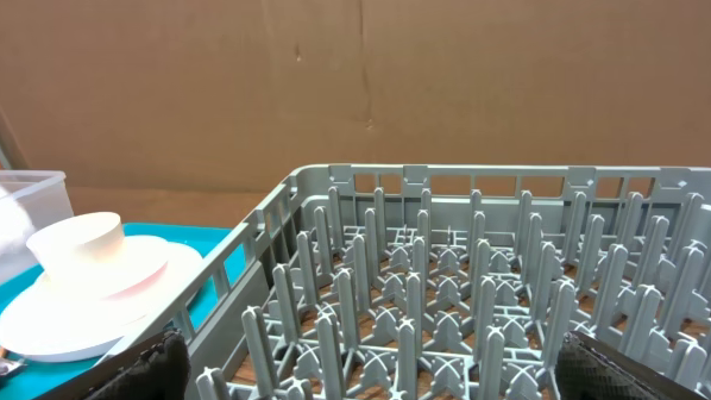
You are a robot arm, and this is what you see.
Test item: indicate whether the plate at [64, 318] is located left or right of the gripper. left
